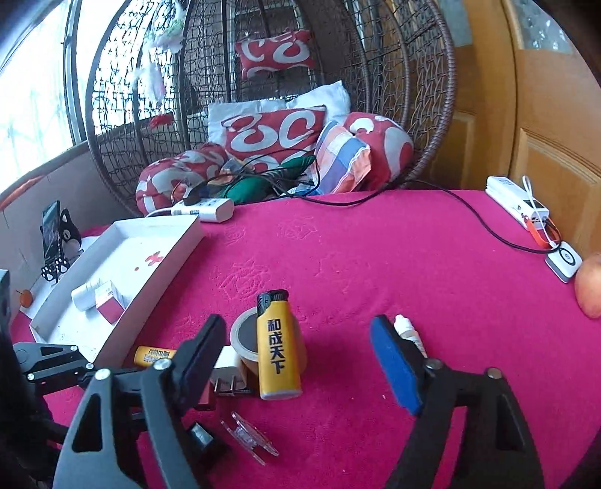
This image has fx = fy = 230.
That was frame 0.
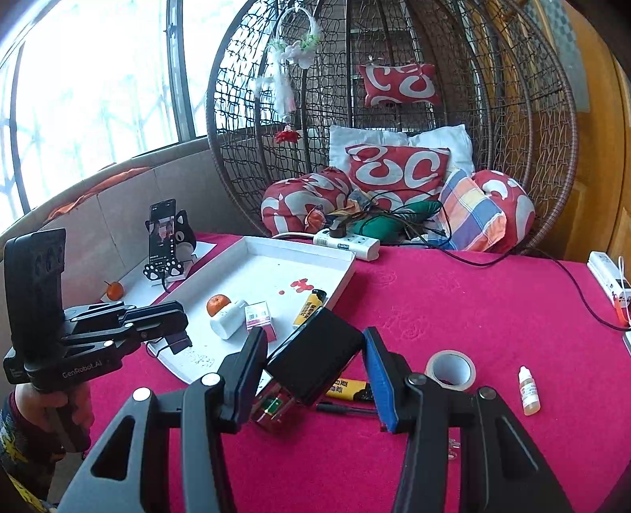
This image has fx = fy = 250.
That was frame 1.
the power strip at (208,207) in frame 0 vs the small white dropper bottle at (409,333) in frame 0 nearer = small white dropper bottle
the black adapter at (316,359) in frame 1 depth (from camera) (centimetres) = 10.1
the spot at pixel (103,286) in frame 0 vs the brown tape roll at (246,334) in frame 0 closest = brown tape roll at (246,334) in frame 0
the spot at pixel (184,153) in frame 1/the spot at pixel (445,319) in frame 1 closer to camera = spot at pixel (445,319) in frame 1
